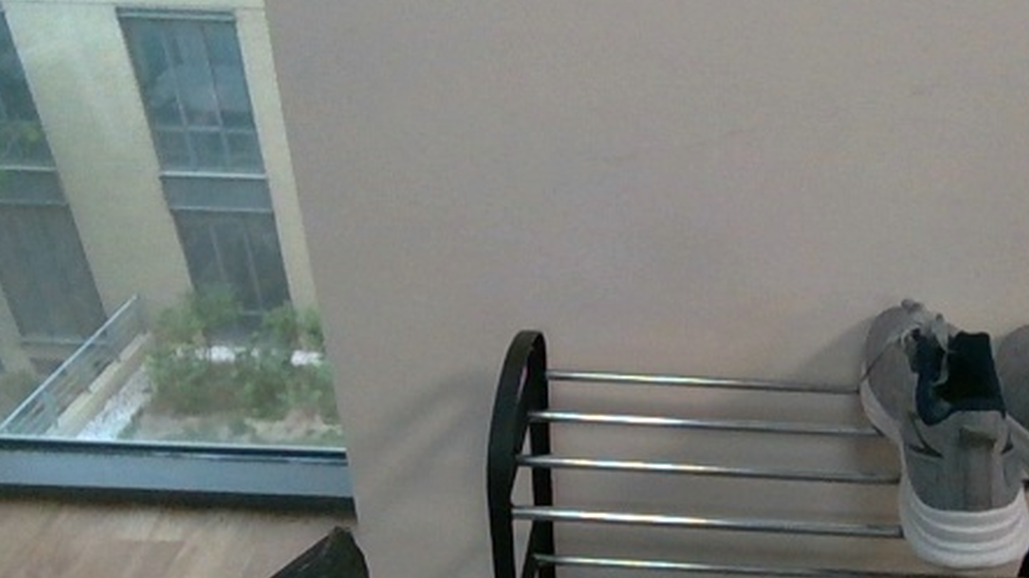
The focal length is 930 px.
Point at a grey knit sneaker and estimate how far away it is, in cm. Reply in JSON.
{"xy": [927, 384], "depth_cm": 61.5}
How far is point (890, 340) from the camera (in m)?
0.69
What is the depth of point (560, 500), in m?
0.87
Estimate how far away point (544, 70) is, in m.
0.65
